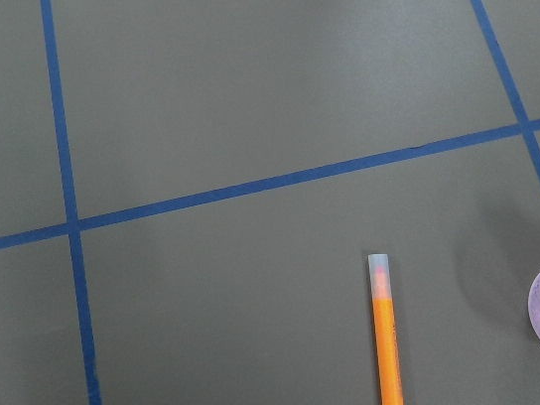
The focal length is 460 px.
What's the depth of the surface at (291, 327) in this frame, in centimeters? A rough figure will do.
I'd estimate 38 centimetres.
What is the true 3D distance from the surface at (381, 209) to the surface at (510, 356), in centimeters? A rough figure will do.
I'd say 15 centimetres.
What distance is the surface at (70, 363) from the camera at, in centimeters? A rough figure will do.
Approximately 37 centimetres.
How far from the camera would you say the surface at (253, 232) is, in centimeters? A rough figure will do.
The surface at (253, 232) sits about 39 centimetres away.
